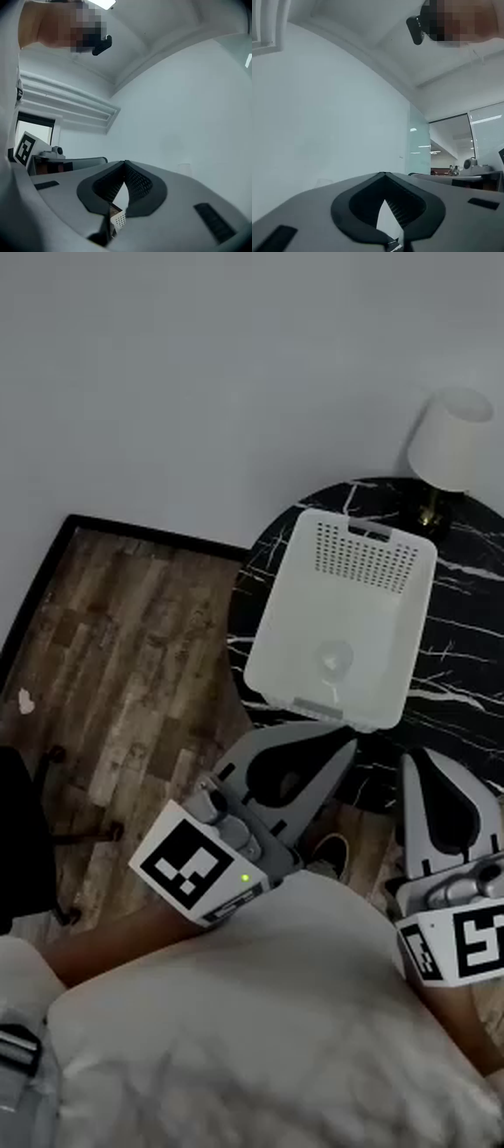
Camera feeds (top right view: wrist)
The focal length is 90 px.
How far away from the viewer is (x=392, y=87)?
59.87 inches

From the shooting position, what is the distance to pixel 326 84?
830 mm

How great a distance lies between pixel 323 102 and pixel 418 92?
241.5 cm

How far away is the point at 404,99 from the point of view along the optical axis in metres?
1.66

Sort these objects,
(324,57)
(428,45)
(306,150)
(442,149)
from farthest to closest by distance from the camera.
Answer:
(442,149) → (428,45) → (324,57) → (306,150)

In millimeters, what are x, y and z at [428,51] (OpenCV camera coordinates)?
(1044, -1612, 1520)

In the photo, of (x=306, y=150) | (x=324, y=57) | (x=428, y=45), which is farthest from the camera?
(x=428, y=45)

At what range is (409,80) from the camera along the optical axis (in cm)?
221.6

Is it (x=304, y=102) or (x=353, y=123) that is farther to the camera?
(x=353, y=123)

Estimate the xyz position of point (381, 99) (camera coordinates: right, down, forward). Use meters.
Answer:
(0.045, -0.368, 1.271)

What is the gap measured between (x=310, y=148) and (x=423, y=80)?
2.57m

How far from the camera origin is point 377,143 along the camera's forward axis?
1.07m

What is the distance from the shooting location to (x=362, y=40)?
4.927ft

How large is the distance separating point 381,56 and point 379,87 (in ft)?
3.32

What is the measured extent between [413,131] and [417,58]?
1667mm

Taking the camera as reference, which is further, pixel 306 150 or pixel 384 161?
pixel 384 161

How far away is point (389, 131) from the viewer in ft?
4.02

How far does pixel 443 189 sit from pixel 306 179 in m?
0.87

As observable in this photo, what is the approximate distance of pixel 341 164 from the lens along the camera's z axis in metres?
0.77

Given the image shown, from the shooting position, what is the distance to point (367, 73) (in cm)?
121.6

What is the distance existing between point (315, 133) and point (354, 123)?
0.37 m

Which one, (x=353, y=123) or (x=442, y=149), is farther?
(x=442, y=149)

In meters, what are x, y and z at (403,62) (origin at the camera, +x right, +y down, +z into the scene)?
(0.587, -1.500, 1.894)
